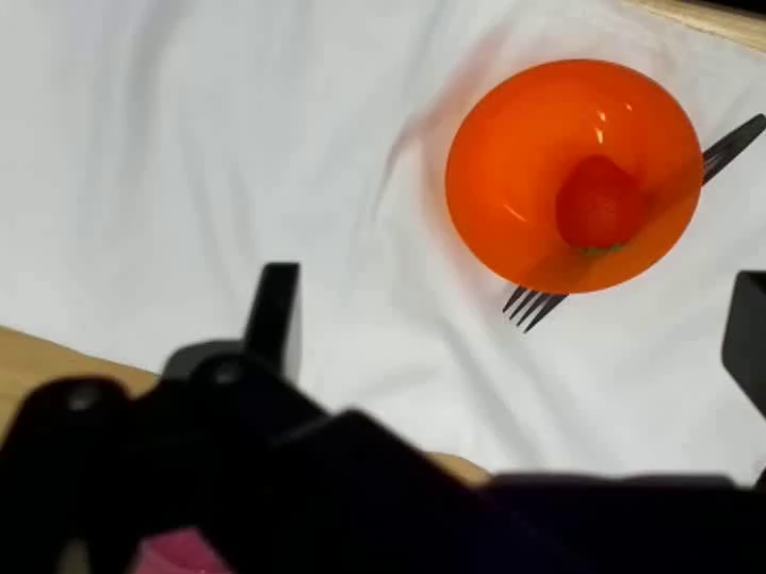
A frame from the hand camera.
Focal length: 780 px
Is the pixel column number of the red strawberry @ (600,200) higher than that of the image's centre column?

Yes

Splitting the photo down the middle, which half would be safe to throw away if the orange bowl @ (571,110) is needed, right or left?

Left

Should the robot plan a narrower path for the orange bowl @ (571,110) than for the red strawberry @ (600,200)?

No

